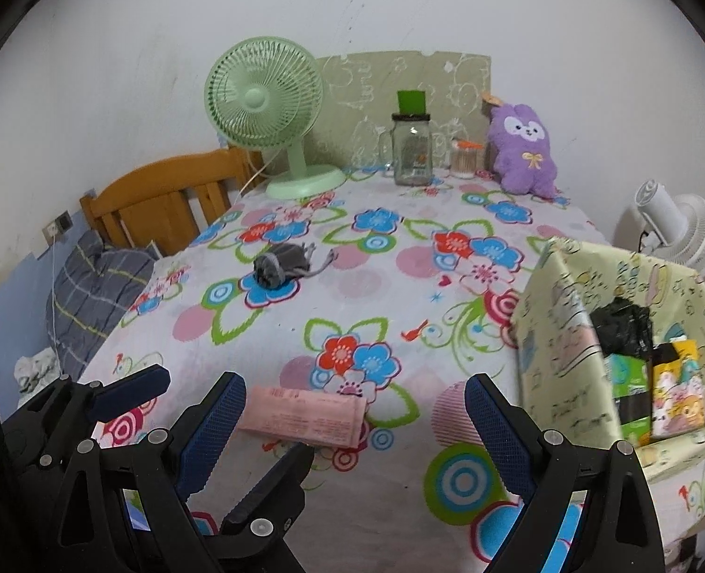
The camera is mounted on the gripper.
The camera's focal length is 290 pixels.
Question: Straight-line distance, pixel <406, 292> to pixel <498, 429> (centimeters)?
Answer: 21

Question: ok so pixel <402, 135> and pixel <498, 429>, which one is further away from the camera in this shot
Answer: pixel <402, 135>

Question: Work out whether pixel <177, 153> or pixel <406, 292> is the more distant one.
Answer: pixel <177, 153>

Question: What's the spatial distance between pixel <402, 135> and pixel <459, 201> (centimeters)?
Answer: 16

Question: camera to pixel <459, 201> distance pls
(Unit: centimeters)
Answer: 45

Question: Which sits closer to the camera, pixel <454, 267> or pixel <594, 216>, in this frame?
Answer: pixel <454, 267>

